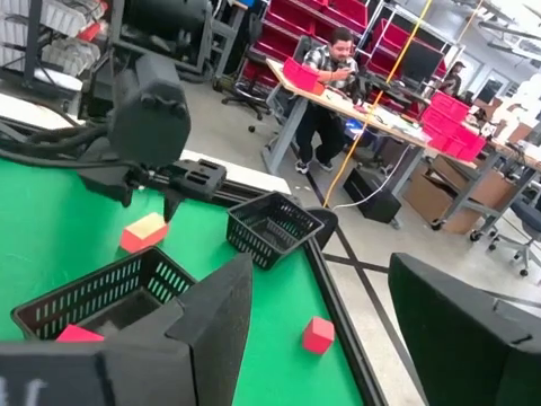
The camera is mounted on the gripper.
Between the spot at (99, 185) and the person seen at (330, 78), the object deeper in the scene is the person seen at (330, 78).
